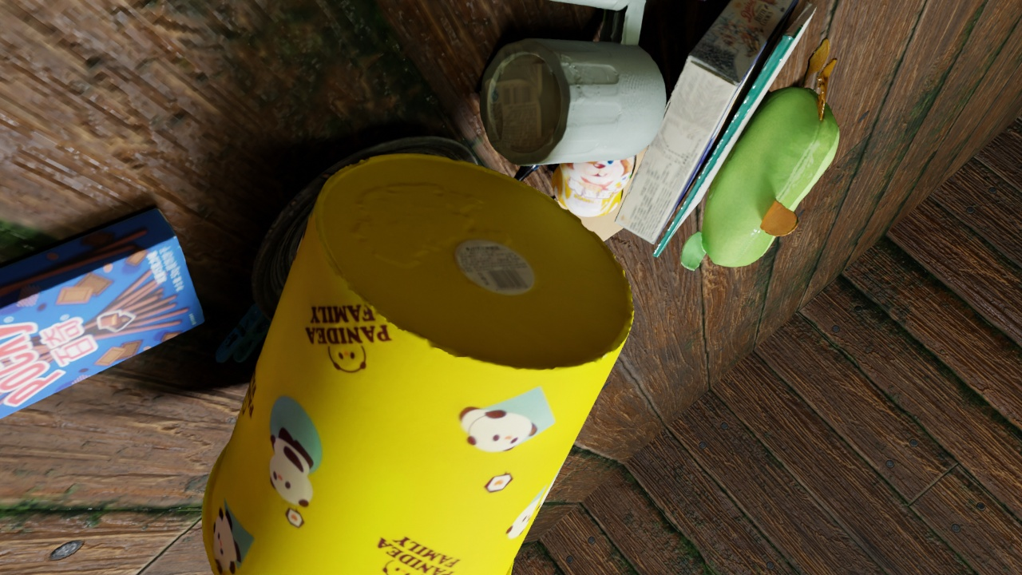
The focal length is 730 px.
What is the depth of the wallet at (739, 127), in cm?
79.0
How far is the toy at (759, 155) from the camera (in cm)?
72.6
